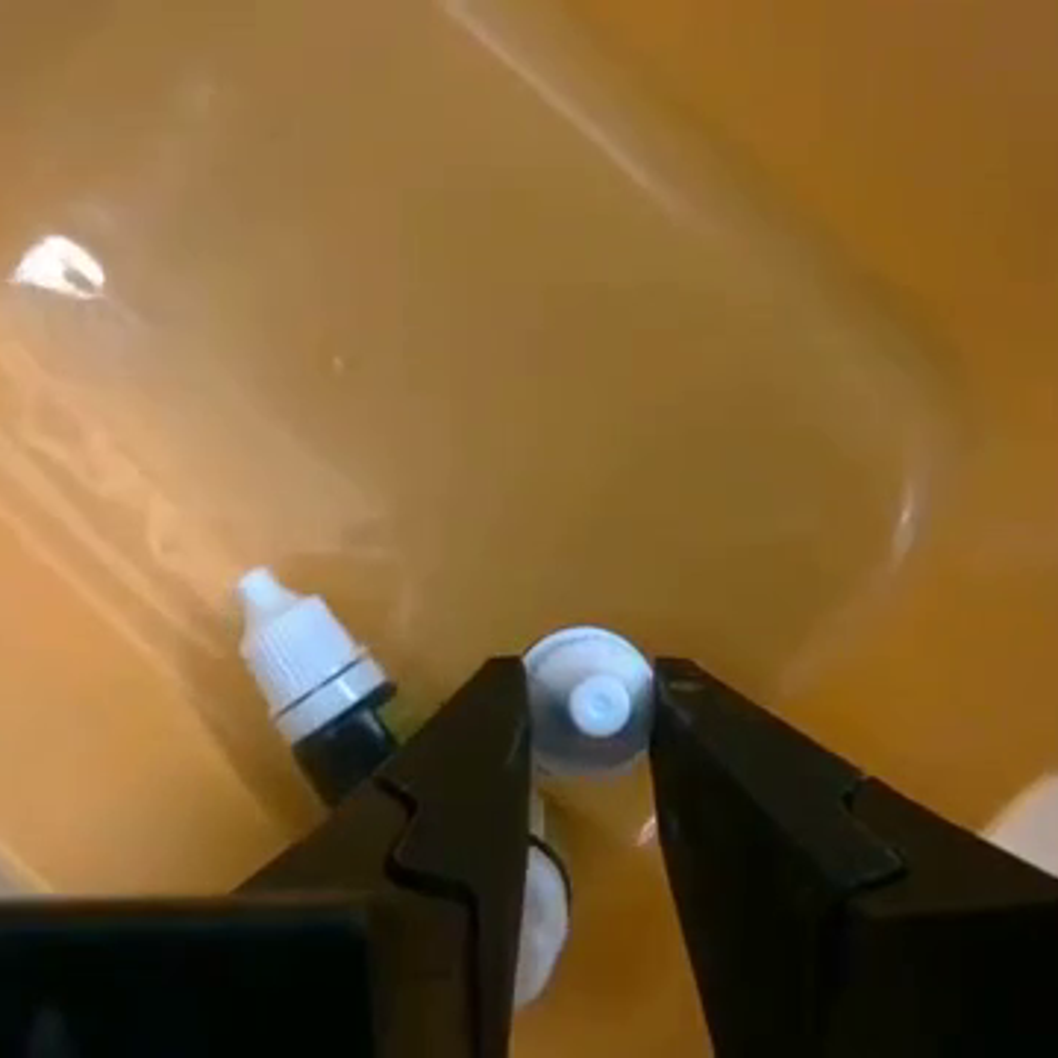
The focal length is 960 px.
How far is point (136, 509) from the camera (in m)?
0.15
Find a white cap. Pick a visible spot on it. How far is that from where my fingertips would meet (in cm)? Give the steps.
Where the fingertips would meet: at (597, 694), depth ≈ 10.9 cm
White cap: at (318, 674), depth ≈ 13.8 cm
Ahead = object depth − fingertip depth = 13.8 − 10.9 = 2.9 cm
Right of the fingertips ≈ -3.8 cm
Down from the fingertips ≈ 0.2 cm
Total distance = √(ahead² + right² + down²) = √(2.9² + (-3.8)² + 0.2²) = 4.8 cm
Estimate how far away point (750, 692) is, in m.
0.15
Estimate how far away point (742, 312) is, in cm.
14.7
